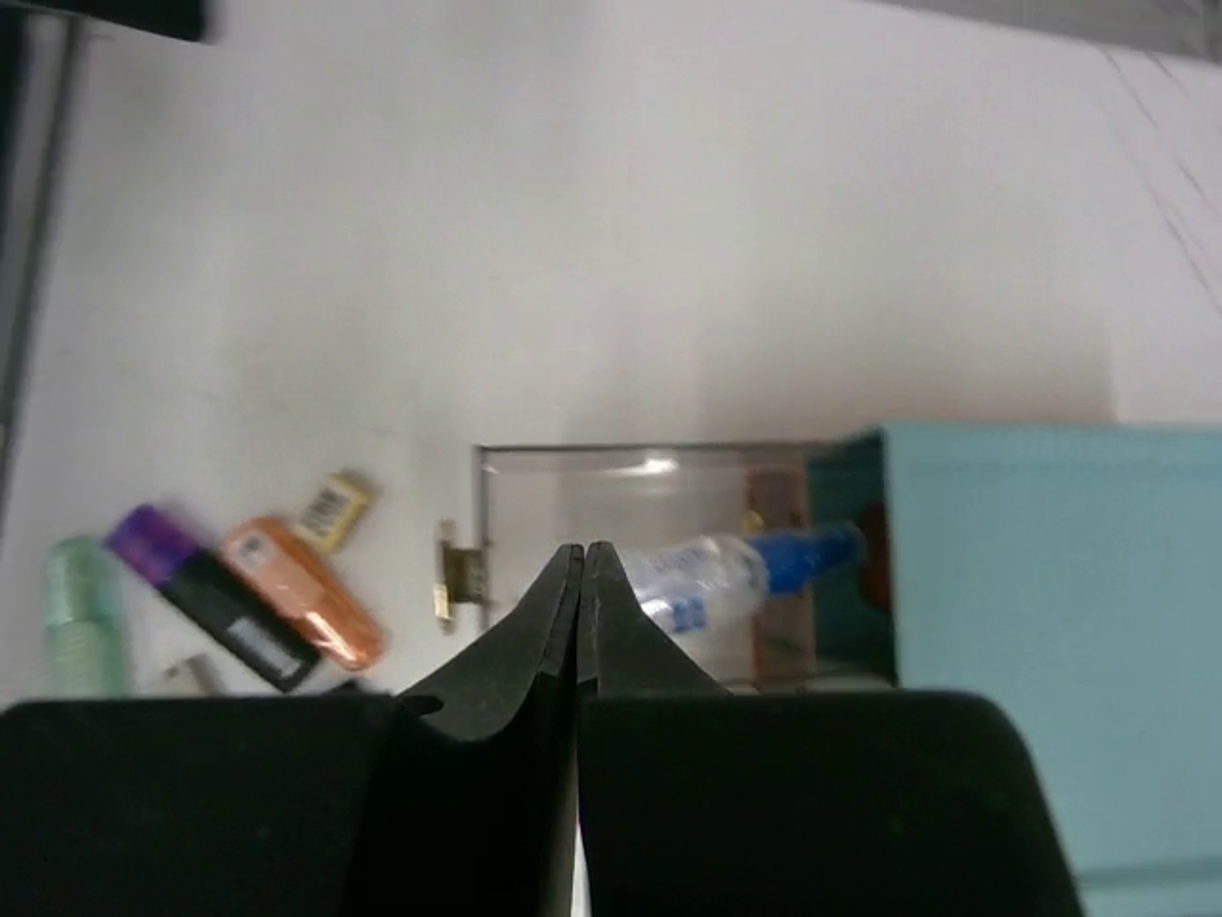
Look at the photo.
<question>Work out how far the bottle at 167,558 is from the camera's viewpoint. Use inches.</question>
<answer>12.8 in</answer>
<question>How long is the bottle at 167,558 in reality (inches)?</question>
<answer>4.1 in</answer>
